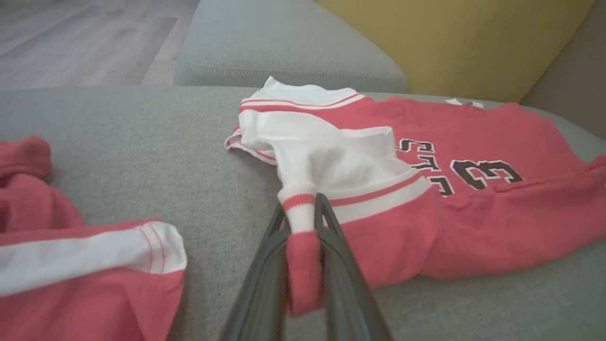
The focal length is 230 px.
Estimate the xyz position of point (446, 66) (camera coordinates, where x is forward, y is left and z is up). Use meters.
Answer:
(0.535, -0.338, 0.270)

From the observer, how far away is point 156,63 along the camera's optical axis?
115.9cm

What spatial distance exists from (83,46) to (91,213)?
1.68m

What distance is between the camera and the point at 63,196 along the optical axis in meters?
0.14

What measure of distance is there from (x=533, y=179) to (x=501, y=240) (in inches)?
3.68

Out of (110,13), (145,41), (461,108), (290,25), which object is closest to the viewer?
(461,108)

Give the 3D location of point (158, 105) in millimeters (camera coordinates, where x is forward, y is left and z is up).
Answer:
(253, 160, 83)

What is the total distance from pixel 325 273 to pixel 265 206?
0.10 meters

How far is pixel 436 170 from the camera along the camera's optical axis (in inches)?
8.39

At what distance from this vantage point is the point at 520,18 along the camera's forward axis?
0.44 m

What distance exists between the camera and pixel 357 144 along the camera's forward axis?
0.16 metres

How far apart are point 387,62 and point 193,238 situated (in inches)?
24.22

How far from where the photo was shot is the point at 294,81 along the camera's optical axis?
1.591 ft

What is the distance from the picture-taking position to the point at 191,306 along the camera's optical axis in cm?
11.9

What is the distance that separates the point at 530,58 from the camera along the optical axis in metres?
0.51

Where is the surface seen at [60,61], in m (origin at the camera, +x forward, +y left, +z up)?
(1.042, 1.172, 0.576)

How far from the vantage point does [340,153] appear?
0.471ft

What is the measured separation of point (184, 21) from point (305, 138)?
2.19 metres

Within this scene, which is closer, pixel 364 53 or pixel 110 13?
pixel 364 53

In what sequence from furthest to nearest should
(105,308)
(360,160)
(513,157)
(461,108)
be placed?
(461,108)
(513,157)
(360,160)
(105,308)

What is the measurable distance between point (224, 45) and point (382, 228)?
0.51 metres

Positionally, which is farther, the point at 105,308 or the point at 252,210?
the point at 252,210

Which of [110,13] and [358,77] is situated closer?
[358,77]
